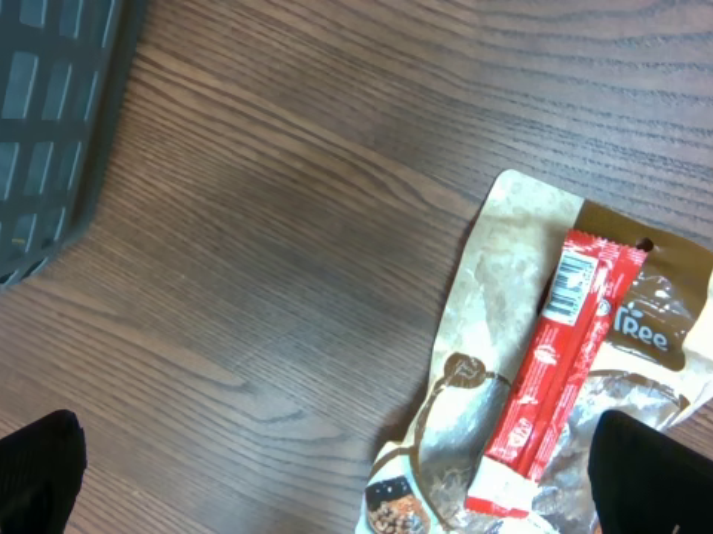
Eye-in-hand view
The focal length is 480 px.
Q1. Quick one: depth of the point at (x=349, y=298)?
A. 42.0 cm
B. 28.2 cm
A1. B

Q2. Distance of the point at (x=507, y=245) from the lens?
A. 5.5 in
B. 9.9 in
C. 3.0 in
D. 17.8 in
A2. B

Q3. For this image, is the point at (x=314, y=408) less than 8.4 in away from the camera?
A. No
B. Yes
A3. A

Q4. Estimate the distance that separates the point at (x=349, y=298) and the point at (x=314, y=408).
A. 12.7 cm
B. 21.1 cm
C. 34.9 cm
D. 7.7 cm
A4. D

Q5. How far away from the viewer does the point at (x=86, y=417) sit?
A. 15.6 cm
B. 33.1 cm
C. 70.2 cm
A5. B

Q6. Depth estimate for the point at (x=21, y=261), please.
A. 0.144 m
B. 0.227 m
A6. B

